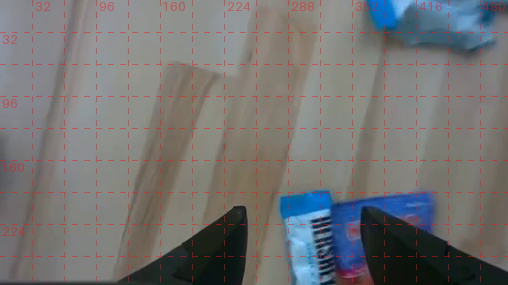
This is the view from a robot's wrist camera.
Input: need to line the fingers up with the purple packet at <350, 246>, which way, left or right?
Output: Right.
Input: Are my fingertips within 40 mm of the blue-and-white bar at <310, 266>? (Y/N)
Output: N.
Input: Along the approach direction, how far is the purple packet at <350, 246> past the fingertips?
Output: 70 mm.
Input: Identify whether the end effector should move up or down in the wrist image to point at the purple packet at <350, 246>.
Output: Down.
